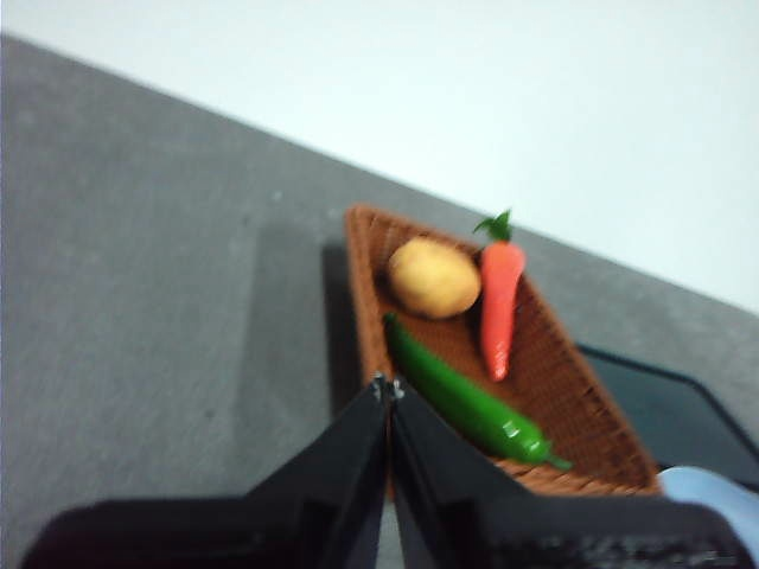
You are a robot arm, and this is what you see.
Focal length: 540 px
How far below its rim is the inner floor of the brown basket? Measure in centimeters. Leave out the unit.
5
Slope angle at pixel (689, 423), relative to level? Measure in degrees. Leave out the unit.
0
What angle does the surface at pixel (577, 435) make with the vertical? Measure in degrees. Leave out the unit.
24
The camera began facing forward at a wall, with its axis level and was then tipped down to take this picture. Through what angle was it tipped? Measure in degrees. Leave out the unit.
27
